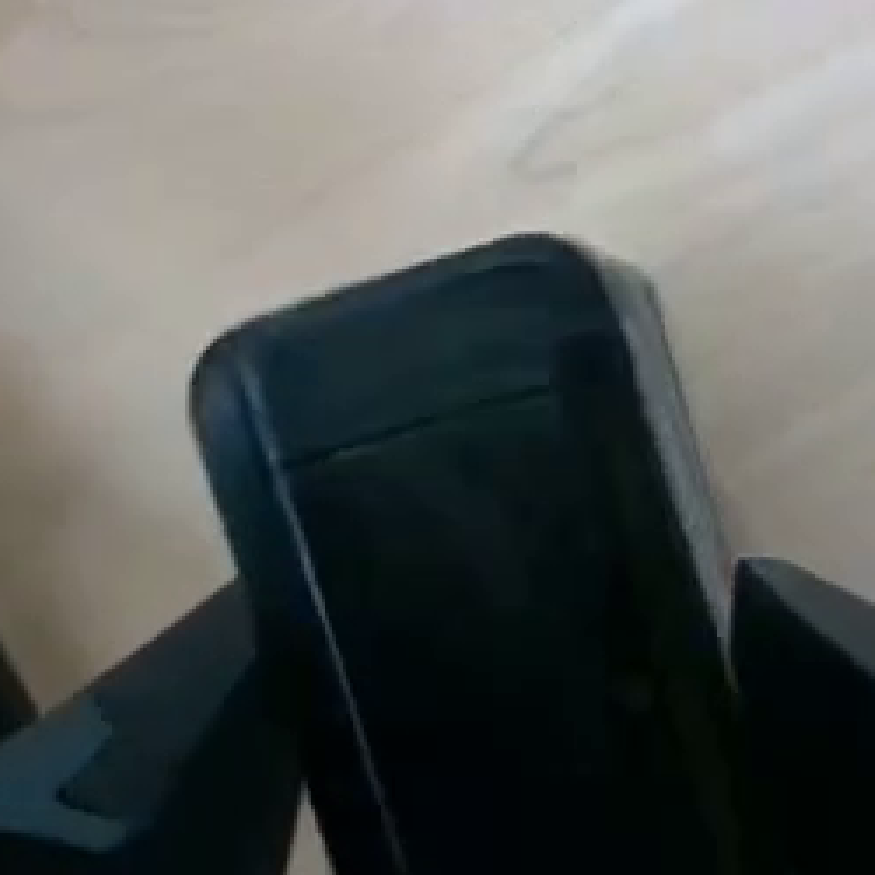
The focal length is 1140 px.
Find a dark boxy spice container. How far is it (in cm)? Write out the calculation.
Location: (467, 540)
Edges: (300, 729), (725, 613)
Apparent size = √((725 − 300)² + (729 − 613)²) = 441 px
True size ≈ 3.2 cm
Depth = focal length × true size ÷ apparent size = 1140 × 3.2 ÷ 441 = 8.3 cm
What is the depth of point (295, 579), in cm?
8.3
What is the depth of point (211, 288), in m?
0.167
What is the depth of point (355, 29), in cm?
15.7
